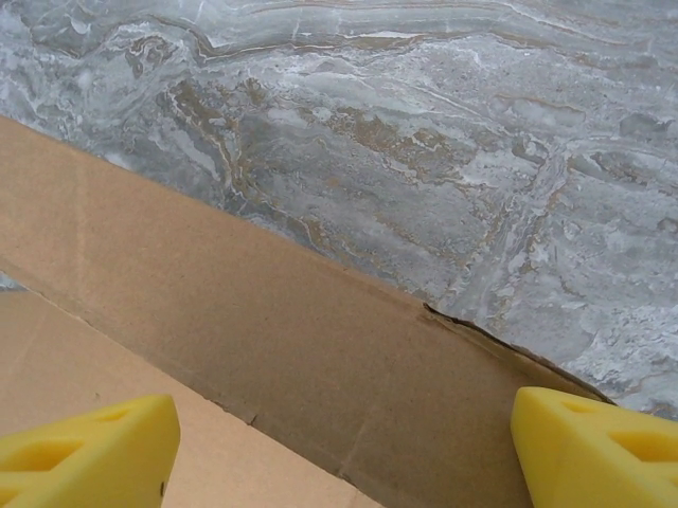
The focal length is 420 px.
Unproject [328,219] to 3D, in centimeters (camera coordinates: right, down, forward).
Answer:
(-0.9, -2.7, 31.9)

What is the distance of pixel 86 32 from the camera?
0.422 meters

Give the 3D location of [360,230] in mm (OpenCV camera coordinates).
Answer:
(15, -18, 312)

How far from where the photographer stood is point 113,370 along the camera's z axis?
30.5 centimetres

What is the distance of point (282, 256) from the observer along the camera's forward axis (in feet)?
0.405

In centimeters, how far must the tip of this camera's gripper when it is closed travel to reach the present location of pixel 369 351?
2.0

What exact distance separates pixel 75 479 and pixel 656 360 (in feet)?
1.012

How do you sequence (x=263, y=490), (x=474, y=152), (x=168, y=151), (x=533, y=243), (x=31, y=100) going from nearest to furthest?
(x=263, y=490) → (x=533, y=243) → (x=474, y=152) → (x=168, y=151) → (x=31, y=100)

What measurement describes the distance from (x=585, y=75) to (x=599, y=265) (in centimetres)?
15.3

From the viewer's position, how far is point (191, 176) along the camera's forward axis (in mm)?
351

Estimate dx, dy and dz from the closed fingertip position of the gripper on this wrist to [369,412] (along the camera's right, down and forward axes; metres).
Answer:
(0.006, 0.005, 0.011)

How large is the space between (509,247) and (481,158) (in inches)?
2.85

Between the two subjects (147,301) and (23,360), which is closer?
(147,301)

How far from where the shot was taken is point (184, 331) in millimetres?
118

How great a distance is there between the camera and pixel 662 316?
0.861ft

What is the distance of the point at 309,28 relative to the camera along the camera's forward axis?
0.377 metres

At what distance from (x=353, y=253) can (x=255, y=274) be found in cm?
18.9

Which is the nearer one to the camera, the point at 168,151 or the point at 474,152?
the point at 474,152

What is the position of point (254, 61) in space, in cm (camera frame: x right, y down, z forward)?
(-7.8, -17.6, 37.5)

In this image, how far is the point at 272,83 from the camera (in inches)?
14.37

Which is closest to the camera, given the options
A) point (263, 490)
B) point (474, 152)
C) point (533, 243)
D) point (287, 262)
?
point (287, 262)

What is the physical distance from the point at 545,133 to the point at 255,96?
0.240m

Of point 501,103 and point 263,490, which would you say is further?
point 501,103

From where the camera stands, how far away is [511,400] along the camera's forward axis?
0.100 meters

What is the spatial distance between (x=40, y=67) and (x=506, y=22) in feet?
1.481

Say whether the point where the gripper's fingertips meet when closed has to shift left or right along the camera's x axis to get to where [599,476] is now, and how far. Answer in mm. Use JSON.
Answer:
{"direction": "right", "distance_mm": 40}

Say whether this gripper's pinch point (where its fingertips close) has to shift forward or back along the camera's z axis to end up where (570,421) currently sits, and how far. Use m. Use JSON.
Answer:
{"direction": "back", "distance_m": 0.020}
